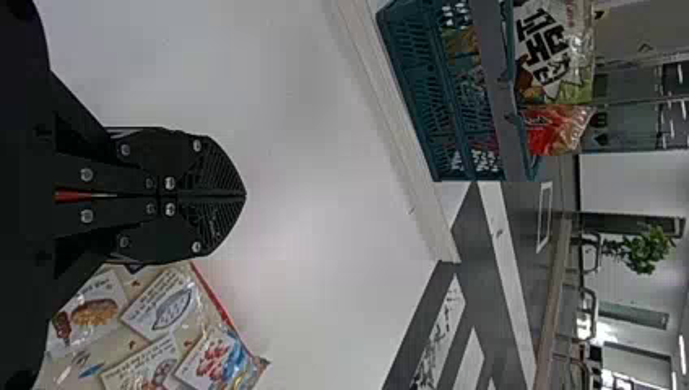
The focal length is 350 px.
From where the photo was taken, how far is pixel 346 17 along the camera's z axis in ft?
1.34

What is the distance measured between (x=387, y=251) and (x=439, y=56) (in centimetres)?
27.7

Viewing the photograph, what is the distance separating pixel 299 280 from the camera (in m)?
0.37

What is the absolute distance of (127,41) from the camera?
0.24 meters

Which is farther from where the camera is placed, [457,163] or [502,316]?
[502,316]

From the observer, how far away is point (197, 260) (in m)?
0.28

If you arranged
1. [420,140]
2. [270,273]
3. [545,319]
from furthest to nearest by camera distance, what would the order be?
[545,319]
[420,140]
[270,273]

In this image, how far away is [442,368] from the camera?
2.60 meters

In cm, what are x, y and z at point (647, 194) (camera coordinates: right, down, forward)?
(711.0, 1.7, 835.8)

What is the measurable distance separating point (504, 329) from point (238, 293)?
14.249ft

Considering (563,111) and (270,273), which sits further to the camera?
(563,111)

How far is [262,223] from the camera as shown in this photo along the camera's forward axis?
33.3 centimetres

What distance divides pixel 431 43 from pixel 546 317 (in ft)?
22.81

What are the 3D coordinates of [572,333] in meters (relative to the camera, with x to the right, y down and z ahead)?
(4.580, 2.892, 7.194)

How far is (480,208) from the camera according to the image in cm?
316.1

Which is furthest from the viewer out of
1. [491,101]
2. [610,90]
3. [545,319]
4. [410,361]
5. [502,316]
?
[610,90]

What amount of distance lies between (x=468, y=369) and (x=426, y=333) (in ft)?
3.47

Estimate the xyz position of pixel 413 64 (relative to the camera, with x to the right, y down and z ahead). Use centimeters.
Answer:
(9.0, -18.3, 49.8)

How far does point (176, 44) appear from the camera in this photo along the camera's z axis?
0.876ft

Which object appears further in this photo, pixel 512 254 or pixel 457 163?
pixel 512 254

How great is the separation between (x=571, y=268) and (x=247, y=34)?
853.6 centimetres

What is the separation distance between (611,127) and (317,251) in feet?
32.16

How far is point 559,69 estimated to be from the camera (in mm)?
507
